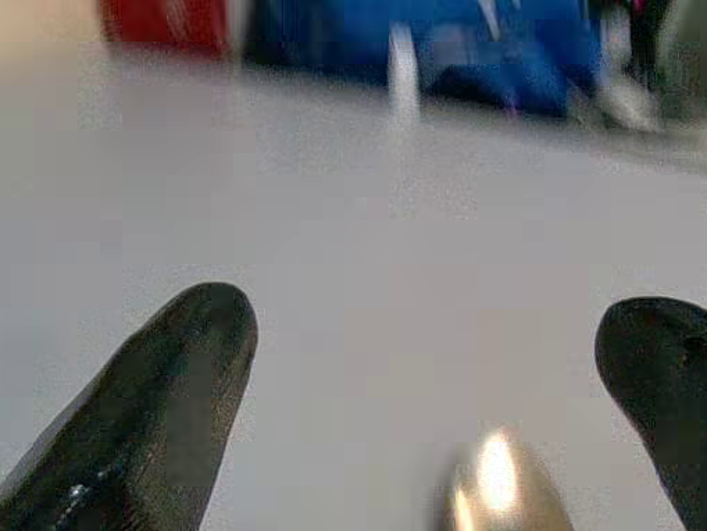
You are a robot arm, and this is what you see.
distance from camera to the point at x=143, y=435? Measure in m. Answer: Roughly 0.064 m
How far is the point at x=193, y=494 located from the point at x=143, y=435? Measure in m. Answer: Roughly 0.018 m
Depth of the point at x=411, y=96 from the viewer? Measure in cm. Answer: Roughly 56.3 cm
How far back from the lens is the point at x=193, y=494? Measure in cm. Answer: Roughly 7.7 cm
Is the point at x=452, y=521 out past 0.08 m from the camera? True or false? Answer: True
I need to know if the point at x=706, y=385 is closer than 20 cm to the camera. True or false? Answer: True
